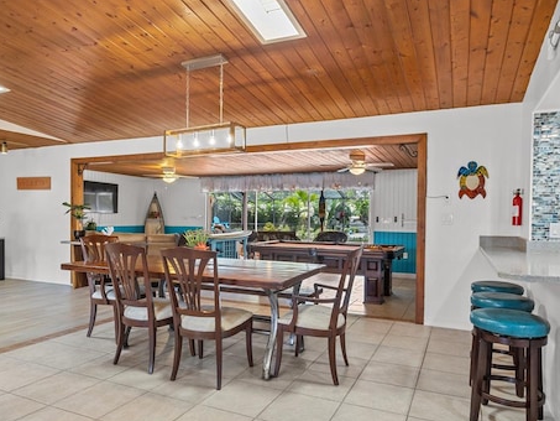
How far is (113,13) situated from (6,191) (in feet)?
20.7

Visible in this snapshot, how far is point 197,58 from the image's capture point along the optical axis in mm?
3365

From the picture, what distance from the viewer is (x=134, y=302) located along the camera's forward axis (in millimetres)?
2982

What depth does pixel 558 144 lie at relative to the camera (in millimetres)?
3160

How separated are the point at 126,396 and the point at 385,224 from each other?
706 cm

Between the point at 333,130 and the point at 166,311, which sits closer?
the point at 166,311

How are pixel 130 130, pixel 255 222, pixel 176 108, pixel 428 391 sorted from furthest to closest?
pixel 255 222
pixel 130 130
pixel 176 108
pixel 428 391

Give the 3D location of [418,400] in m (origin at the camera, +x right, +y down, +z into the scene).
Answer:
(0.91, 1.24, 2.43)

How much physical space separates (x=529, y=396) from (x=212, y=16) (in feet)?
10.1

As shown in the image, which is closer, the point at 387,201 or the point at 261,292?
the point at 261,292

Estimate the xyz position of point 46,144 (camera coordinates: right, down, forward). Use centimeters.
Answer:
(-405, -114, 681)

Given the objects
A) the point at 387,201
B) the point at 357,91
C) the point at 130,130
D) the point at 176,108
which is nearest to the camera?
the point at 357,91

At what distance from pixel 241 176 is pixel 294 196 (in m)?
1.45

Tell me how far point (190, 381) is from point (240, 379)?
0.35m

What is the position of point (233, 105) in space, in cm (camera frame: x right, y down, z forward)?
(-54, -121, 448)

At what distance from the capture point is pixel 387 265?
5.90m

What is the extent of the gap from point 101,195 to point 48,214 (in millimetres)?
2825

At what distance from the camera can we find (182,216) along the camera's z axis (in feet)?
36.4

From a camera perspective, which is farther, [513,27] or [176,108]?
[176,108]

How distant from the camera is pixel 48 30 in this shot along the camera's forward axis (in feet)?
10.2

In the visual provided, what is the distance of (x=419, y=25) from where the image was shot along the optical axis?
2.72m

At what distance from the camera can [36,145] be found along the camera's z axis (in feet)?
22.7

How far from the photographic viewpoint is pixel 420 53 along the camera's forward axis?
122 inches
